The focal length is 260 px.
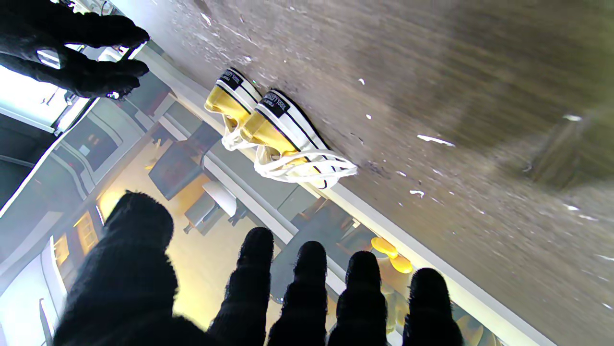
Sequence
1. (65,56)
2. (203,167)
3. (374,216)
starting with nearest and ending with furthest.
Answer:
(65,56)
(374,216)
(203,167)

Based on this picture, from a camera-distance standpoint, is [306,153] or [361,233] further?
[361,233]

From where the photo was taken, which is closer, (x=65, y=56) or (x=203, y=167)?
(x=65, y=56)

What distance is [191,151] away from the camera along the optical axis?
764 millimetres

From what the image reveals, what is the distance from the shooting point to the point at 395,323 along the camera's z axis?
1.528 ft

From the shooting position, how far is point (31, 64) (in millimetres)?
230

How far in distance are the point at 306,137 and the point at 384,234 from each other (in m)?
0.299

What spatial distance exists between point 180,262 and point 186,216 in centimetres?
11.8

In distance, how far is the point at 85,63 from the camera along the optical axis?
0.785 ft

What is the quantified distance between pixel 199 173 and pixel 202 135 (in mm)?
121

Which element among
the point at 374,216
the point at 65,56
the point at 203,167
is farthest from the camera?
the point at 203,167

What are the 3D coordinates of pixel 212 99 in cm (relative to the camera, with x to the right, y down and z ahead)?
(-11.9, -12.1, 36.4)

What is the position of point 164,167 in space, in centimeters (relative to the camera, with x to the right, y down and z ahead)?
(-39.4, -5.4, 77.3)

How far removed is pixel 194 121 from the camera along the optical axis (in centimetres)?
80.1

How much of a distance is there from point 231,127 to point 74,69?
0.205m

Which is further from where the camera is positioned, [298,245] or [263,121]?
[298,245]

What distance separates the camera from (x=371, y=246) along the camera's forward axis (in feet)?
1.707

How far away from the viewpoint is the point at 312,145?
12.31 inches

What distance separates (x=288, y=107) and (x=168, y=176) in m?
0.594

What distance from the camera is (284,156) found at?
316 millimetres

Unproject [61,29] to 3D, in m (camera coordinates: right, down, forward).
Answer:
(-0.210, -0.140, 0.229)

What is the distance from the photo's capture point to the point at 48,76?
0.238 m

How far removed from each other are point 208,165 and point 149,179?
0.199 meters
